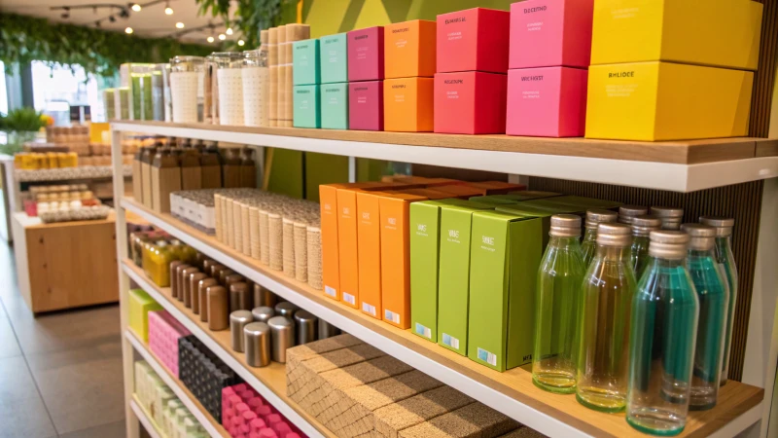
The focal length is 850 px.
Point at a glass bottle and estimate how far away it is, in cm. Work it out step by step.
Pixel: (605, 322)
Edge pixels: (599, 410), (613, 223)
Size in pixels = sqrt((613 - 599)**2 + (410 - 223)**2) = 188 px
Actual size ~ 21.6 cm
Depth = focal length * actual size / size in pixels = 850 * 21.6 / 188 = 97.7 cm
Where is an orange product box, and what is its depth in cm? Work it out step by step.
Pixel: (396, 258)
Edge pixels: (395, 325), (398, 193)
Size in pixels = sqrt((398 - 395)**2 + (325 - 193)**2) = 132 px
Actual size ~ 19.3 cm
Depth = focal length * actual size / size in pixels = 850 * 19.3 / 132 = 124.3 cm
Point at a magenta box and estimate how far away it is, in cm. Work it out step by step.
Pixel: (547, 102)
Edge pixels: (508, 105), (585, 98)
Size in pixels = sqrt((585 - 508)**2 + (105 - 98)**2) = 77 px
Actual size ~ 9.4 cm
Depth = focal length * actual size / size in pixels = 850 * 9.4 / 77 = 103.8 cm
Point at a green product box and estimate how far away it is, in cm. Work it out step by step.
Pixel: (503, 289)
Edge pixels: (499, 369), (507, 215)
Size in pixels = sqrt((507 - 499)**2 + (369 - 215)**2) = 154 px
Actual size ~ 19.5 cm
Depth = focal length * actual size / size in pixels = 850 * 19.5 / 154 = 107.6 cm
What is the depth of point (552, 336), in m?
1.06
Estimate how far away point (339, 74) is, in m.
1.40
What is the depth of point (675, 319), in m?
0.93
